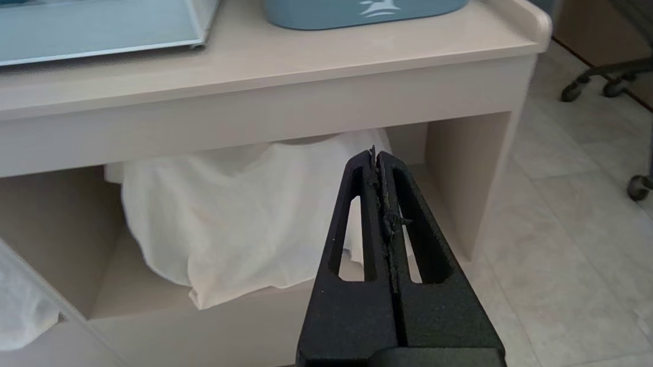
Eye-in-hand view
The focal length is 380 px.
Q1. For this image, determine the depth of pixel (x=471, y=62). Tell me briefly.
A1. The camera is separated from pixel (x=471, y=62) by 49.6 cm.

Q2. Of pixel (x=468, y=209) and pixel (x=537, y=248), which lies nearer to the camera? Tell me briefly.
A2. Looking at pixel (x=468, y=209) and pixel (x=537, y=248), what sits nearer the lens is pixel (x=468, y=209).

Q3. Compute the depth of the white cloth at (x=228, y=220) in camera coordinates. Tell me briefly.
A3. The z-distance from the camera to the white cloth at (x=228, y=220) is 75.8 cm.

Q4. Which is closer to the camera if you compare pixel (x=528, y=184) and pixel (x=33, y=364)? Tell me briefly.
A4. Comparing how far pixel (x=528, y=184) and pixel (x=33, y=364) are from the camera, the nearer is pixel (x=33, y=364).

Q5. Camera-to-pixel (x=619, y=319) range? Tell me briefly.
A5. Measured from the camera, pixel (x=619, y=319) is 109.4 cm away.

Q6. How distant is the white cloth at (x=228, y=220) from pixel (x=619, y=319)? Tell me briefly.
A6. The estimated distance from the white cloth at (x=228, y=220) to pixel (x=619, y=319) is 115.6 cm.

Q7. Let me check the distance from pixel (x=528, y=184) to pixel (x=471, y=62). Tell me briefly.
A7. Going straight from pixel (x=528, y=184) to pixel (x=471, y=62) covers 116.2 cm.

